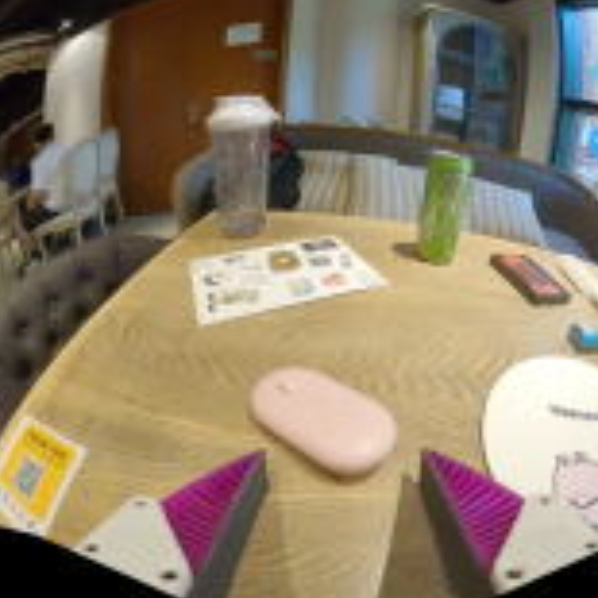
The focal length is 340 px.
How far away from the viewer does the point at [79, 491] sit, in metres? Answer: 0.165 metres
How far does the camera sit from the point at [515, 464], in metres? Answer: 0.174 metres
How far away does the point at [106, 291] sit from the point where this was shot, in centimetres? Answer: 65.8 centimetres
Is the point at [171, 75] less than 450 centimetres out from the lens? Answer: Yes
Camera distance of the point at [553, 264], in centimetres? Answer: 45.7 centimetres
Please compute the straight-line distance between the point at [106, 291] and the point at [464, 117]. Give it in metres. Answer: 2.527 metres
